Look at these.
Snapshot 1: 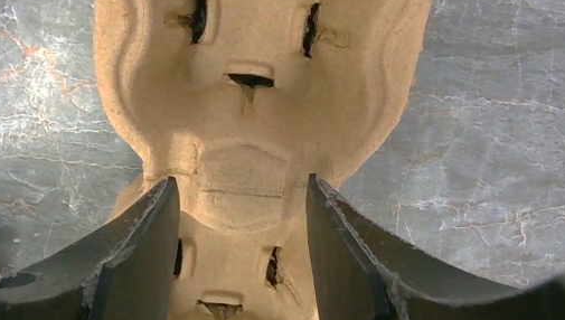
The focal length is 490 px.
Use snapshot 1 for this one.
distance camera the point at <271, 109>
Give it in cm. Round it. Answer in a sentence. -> Measured from the camera, the point at <271, 109> is 19 centimetres away.
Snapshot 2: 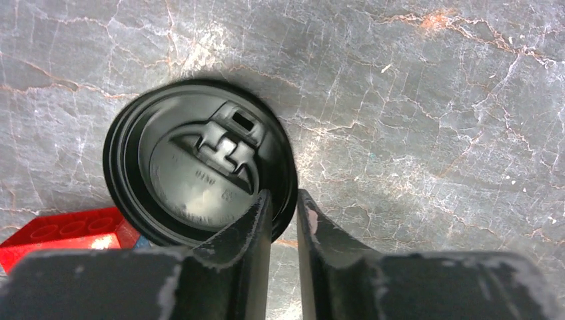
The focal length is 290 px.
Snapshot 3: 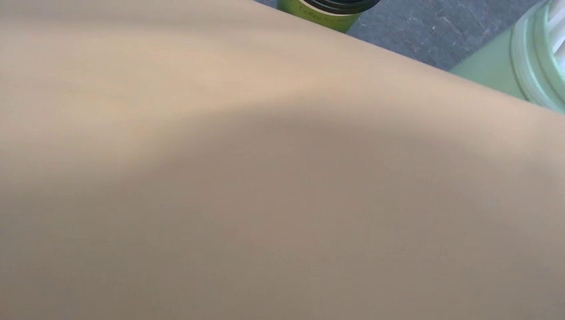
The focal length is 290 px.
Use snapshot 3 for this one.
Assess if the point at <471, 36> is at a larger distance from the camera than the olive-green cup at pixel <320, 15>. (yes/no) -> Yes
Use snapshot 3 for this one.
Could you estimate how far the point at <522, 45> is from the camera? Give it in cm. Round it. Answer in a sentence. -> The distance from the camera to the point at <522, 45> is 19 centimetres.
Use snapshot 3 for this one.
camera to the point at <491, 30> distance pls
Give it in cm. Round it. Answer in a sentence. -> The camera sees the point at <491, 30> at a depth of 38 centimetres.
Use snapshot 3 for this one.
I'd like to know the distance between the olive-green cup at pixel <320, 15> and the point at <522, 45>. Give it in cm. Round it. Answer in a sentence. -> As the crow flies, the olive-green cup at pixel <320, 15> to the point at <522, 45> is 14 centimetres.
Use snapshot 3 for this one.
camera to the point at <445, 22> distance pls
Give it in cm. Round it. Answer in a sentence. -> Measured from the camera, the point at <445, 22> is 37 centimetres away.
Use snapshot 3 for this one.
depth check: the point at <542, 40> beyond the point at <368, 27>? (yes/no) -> No
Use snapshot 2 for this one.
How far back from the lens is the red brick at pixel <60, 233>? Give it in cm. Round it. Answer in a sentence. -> In camera coordinates, the red brick at pixel <60, 233> has a depth of 16 centimetres.
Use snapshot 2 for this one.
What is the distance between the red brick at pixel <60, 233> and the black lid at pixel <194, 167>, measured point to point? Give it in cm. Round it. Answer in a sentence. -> The vector from the red brick at pixel <60, 233> to the black lid at pixel <194, 167> has a length of 8 centimetres.
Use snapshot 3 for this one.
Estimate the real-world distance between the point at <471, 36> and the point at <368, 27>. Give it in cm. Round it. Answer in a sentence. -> The Euclidean distance from the point at <471, 36> to the point at <368, 27> measures 14 centimetres.
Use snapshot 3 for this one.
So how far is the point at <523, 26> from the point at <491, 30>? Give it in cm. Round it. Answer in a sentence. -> The segment joining the point at <523, 26> and the point at <491, 30> has a length of 24 centimetres.
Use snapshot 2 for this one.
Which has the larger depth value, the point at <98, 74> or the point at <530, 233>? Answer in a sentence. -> For the point at <98, 74> versus the point at <530, 233>, the deeper object is the point at <530, 233>.
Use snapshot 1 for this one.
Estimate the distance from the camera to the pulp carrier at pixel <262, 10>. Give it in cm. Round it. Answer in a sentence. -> The range from the camera to the pulp carrier at pixel <262, 10> is 19 centimetres.
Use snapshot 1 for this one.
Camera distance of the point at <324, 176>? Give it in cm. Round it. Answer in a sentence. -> The estimated depth of the point at <324, 176> from the camera is 17 centimetres.
